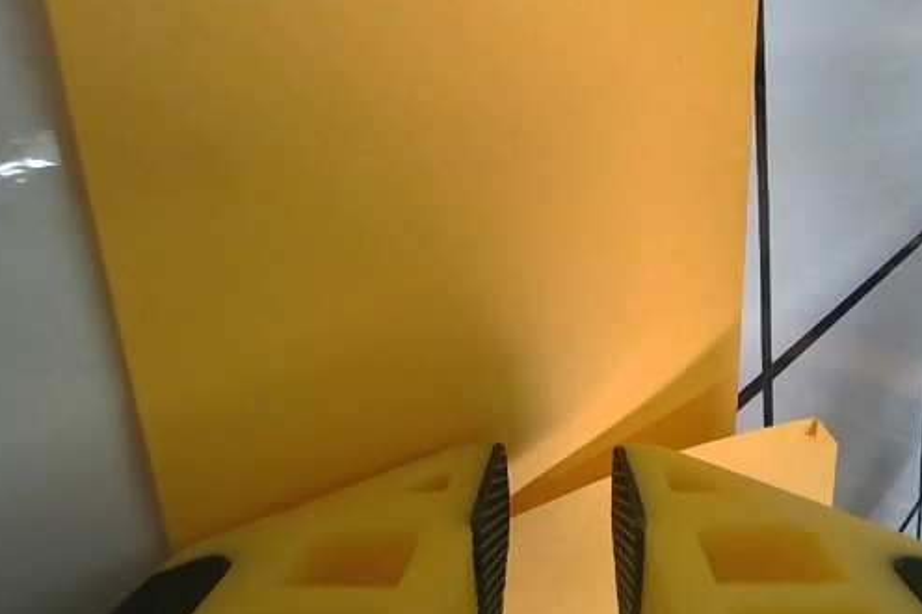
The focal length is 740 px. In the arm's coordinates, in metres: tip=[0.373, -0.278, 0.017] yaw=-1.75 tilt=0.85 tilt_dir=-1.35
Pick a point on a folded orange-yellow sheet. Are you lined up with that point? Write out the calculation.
Folded orange-yellow sheet: pixel (406, 131)
Spot straight below the gripper: (527, 461)
Gap right in the picture ≈ -0.018 m
Gap up in the picture ≈ 0.044 m
Picture right, in the arm's axes = (cos(yaw), sin(yaw)) = (cos(-1.75), sin(-1.75)) = (-0.178, -0.984)
Picture up, in the arm's axes = (-sin(yaw), cos(yaw)) = (0.984, -0.178)
Move = gap right × picture right + gap up × picture up = -0.018 × (-0.178, -0.984) + 0.044 × (0.984, -0.178) = (0.046, 0.010) m
Target = tip + move = (0.373, -0.278) + (0.046, 0.010) = (0.419, -0.268) m
Length of the move = √(0.046² + 0.010²) = 0.047 m
Lined up (within 0.02 m)? 0.047 ≥ 0.02, so no
